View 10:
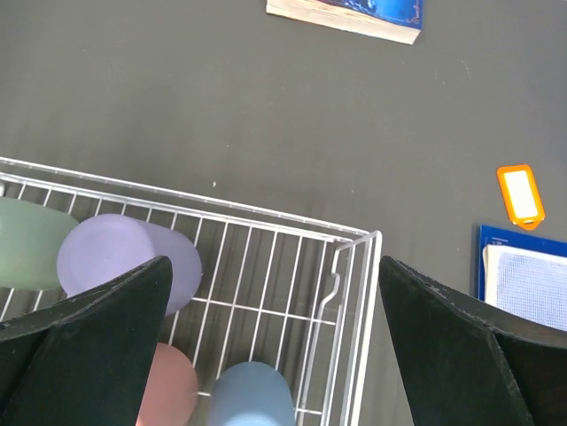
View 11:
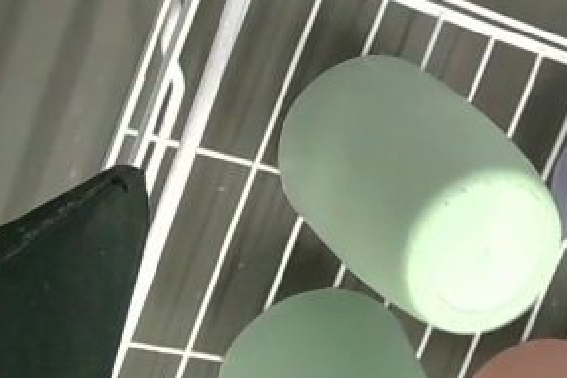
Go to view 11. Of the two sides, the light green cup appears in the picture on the right.
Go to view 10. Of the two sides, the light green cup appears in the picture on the left.
